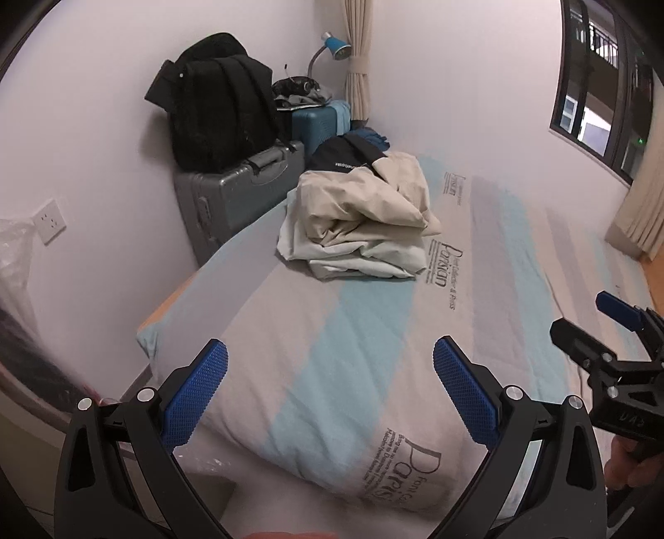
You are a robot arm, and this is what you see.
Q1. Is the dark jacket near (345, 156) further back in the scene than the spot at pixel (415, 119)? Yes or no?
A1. No

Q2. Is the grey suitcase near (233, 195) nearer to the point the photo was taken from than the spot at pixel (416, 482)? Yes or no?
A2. No

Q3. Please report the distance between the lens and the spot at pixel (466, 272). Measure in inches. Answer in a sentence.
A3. In this image, the depth of the spot at pixel (466, 272) is roughly 20.8 in.

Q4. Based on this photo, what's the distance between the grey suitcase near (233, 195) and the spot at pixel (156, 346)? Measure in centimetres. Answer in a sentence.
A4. As the crow flies, the grey suitcase near (233, 195) to the spot at pixel (156, 346) is 45.4 cm.

